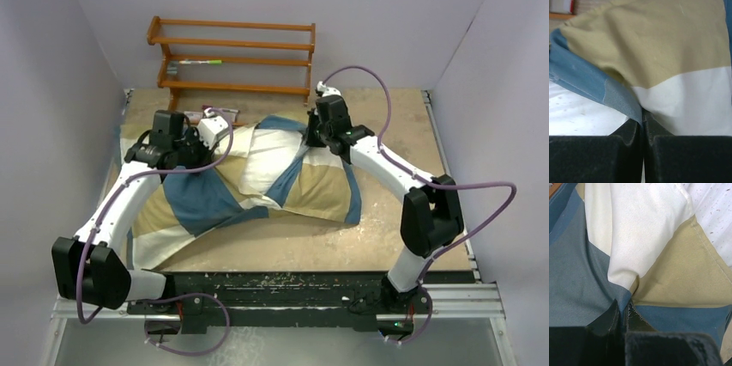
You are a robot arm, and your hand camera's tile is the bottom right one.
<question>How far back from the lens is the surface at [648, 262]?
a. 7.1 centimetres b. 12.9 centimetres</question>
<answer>b.</answer>
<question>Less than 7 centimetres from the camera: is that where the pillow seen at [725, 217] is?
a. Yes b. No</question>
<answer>b.</answer>
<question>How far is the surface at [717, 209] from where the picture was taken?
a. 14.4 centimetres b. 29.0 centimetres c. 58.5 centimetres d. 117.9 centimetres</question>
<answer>a.</answer>
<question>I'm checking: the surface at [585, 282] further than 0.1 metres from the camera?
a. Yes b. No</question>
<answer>a.</answer>
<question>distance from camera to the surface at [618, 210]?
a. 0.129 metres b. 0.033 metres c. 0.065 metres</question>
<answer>a.</answer>
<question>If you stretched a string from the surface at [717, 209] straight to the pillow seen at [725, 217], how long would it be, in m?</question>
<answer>0.011 metres</answer>
